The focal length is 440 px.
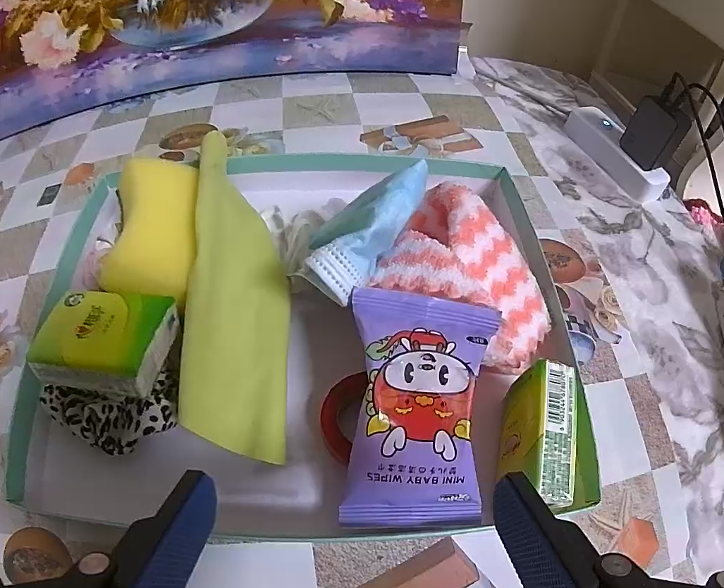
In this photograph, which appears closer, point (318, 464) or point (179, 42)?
point (318, 464)

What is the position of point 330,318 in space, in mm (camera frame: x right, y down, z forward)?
(-17, 13, 239)

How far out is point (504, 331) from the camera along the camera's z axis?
0.609 feet

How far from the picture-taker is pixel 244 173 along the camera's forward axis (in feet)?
0.94

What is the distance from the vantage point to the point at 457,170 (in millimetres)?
294

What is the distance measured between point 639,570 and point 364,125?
0.36 metres

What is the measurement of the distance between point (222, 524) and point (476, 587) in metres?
0.12

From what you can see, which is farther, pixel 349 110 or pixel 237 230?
pixel 349 110

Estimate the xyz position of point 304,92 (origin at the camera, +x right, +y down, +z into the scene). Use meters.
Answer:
(-0.053, -0.198, 0.387)

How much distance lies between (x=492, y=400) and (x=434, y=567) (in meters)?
0.09

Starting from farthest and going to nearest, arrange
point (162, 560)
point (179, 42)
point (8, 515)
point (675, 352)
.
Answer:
point (179, 42)
point (675, 352)
point (8, 515)
point (162, 560)

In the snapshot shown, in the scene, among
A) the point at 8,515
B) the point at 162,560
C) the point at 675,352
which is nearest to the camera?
the point at 162,560

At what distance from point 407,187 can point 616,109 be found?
0.46m

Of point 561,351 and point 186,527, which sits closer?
point 186,527

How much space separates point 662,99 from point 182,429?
0.44 metres

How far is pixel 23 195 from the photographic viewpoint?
30.2 cm

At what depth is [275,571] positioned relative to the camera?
163 millimetres

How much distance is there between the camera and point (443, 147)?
0.35 metres

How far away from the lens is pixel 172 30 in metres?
0.35

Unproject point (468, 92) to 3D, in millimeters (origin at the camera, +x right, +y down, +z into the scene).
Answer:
(109, -213, 407)

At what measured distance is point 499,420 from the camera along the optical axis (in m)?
0.21

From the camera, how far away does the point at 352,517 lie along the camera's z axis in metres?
0.16

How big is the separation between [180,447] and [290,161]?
0.19 m
